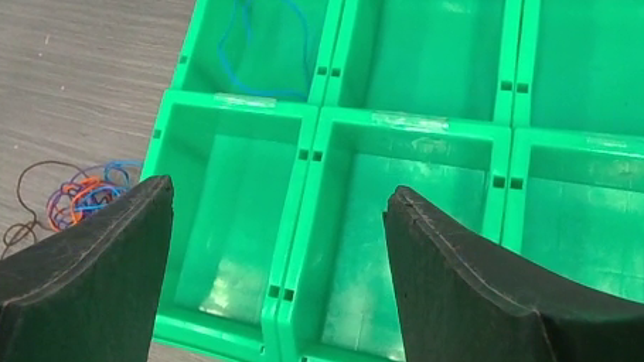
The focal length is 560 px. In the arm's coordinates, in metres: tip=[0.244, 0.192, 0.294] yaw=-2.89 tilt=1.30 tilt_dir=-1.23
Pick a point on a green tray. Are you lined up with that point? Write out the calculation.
Green tray: at (547, 88)
Spot straight below the gripper: (400, 303)
Error right in the picture ~ 0.120 m
Error up in the picture ~ 0.151 m
Picture right, in the arm's axes = (cos(yaw), sin(yaw)) = (cos(-2.89), sin(-2.89)) = (-0.969, -0.249)
Picture up, in the arm's axes = (-sin(yaw), cos(yaw)) = (0.249, -0.969)
Move = error right * picture right + error up * picture up = 0.120 * (-0.969, -0.249) + 0.151 * (0.249, -0.969) = (-0.079, -0.176) m
Target = tip + move = (0.244, 0.192) + (-0.079, -0.176) = (0.165, 0.016) m
Distance to move = sqrt((-0.079)**2 + (-0.176)**2) = 0.193 m
Lined up (within 0.02 m)? 0.193 >= 0.02, so no
